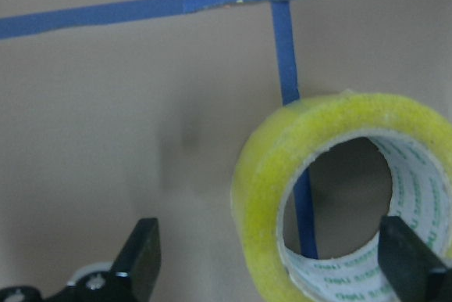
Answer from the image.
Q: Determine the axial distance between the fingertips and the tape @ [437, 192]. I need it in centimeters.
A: Roughly 1.3 centimeters.
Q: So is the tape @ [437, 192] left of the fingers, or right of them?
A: Right.
